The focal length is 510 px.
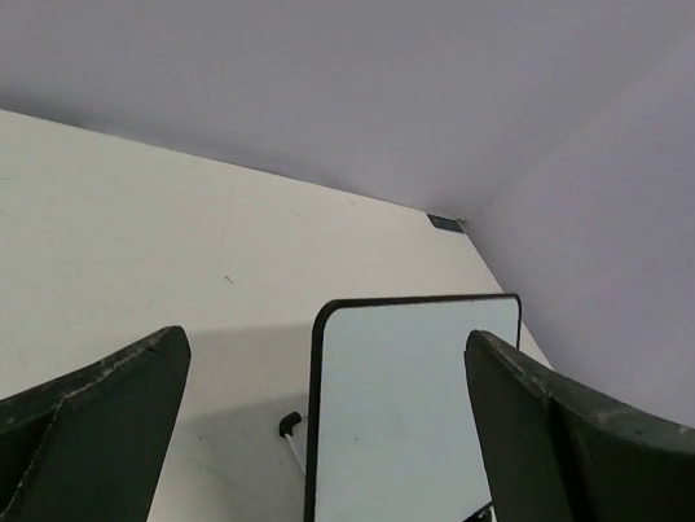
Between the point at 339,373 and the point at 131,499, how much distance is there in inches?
8.24

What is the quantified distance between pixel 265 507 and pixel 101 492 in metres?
0.297

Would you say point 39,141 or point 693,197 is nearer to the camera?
point 39,141

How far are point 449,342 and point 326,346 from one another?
14.6 centimetres

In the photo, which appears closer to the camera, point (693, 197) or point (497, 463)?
point (497, 463)

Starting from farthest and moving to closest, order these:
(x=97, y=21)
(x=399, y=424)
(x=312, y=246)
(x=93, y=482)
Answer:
(x=312, y=246), (x=97, y=21), (x=399, y=424), (x=93, y=482)

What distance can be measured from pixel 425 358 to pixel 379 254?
0.329 metres

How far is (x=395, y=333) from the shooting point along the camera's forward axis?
355 millimetres

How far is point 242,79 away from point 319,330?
33.6 cm

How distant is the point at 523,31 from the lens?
0.644 m

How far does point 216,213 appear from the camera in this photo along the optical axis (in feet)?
1.744

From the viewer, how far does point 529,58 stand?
69.3 cm

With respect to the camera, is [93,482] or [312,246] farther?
[312,246]

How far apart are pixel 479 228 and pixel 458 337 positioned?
634 millimetres

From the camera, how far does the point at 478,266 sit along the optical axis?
0.915 meters

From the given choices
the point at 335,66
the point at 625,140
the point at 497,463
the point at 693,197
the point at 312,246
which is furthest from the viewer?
the point at 625,140

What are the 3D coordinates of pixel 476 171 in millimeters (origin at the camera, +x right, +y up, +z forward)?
(223, 153, 885)

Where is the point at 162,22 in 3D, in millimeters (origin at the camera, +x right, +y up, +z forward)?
(-162, 208, 448)

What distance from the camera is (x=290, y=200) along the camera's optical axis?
0.643m

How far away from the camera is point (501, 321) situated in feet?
1.576

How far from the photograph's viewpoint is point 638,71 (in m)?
0.834

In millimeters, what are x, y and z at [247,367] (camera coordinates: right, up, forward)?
(-85, -91, 432)

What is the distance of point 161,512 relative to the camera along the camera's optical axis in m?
0.313
